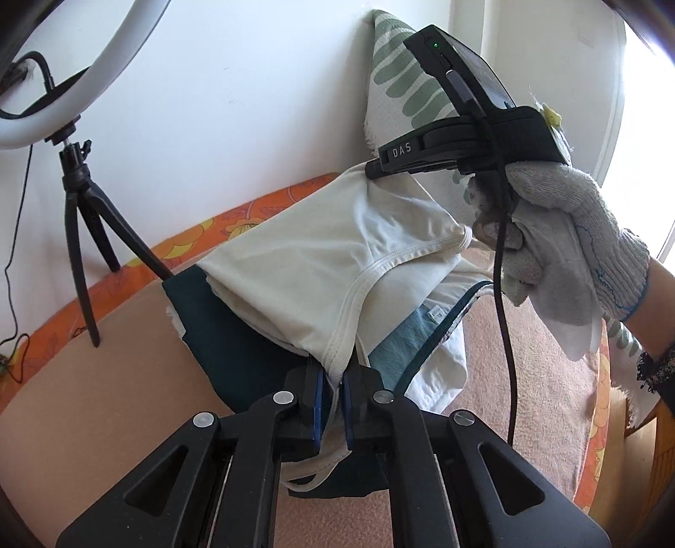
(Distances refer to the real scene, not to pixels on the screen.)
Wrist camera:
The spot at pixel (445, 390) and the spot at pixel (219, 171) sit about 403 millimetres from each other.
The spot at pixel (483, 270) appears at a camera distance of 218 millimetres.
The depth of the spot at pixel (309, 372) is 98 millimetres.
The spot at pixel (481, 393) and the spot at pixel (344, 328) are 148 millimetres apart.
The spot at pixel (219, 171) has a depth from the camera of 351 millimetres.
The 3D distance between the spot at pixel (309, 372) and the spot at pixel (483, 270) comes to 199 millimetres.
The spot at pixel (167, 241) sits 328 millimetres from the camera.
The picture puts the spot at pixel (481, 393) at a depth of 178 millimetres.
